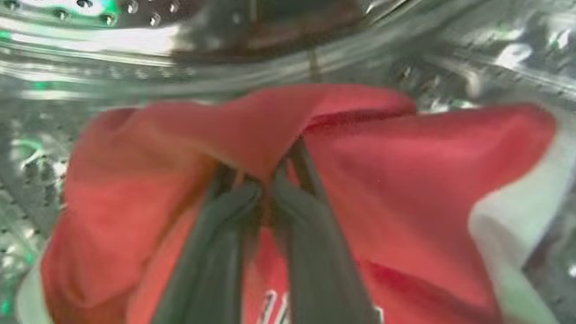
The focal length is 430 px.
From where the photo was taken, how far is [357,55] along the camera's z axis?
0.911ft

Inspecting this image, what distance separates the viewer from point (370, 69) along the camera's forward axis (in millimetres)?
272

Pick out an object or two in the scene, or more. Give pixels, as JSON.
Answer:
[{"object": "red jersey", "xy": [434, 197]}]

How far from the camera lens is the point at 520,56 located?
0.239 metres

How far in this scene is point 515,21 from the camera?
243 millimetres

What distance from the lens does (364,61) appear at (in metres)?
0.275

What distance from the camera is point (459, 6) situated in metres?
0.261

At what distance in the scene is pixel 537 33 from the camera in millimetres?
236

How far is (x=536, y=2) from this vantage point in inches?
9.40
